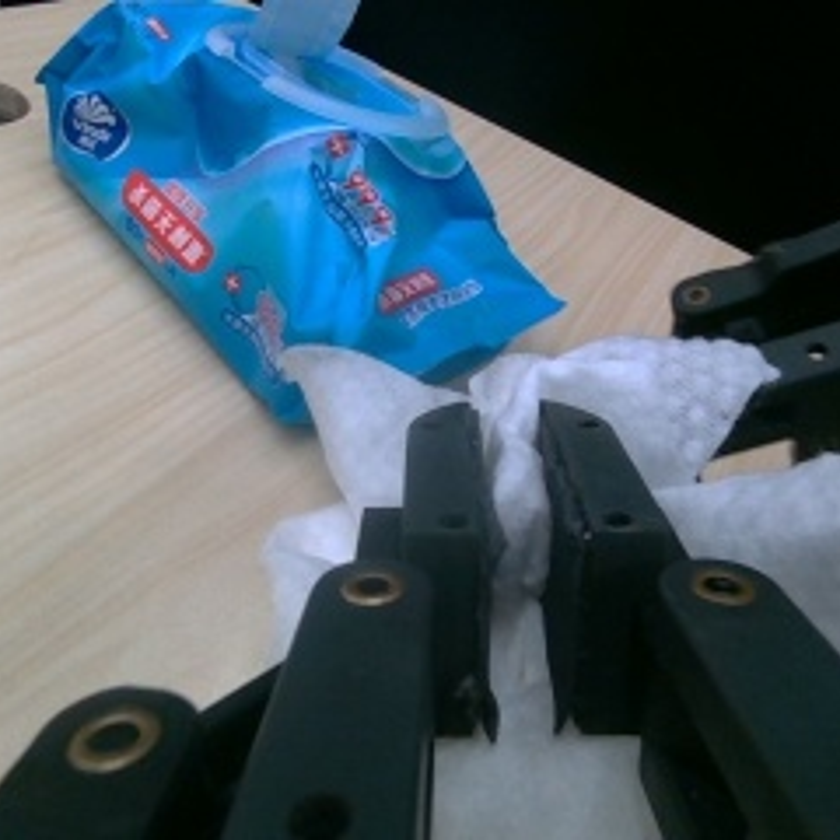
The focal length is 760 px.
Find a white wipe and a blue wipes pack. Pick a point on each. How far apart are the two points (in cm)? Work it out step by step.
White wipe: pixel (600, 397), depth ≈ 12.1 cm
Blue wipes pack: pixel (285, 194), depth ≈ 24.1 cm
Gap across the image ≈ 10.0 cm
Depth gap = 24.1 - 12.1 = 12.0 cm
Distance = √(gap across the image² + depth gap²) = √(10.0² + 12.0²) = 15.6 cm
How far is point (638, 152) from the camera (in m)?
0.711
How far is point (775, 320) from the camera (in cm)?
14.9
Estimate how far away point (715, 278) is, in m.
0.151
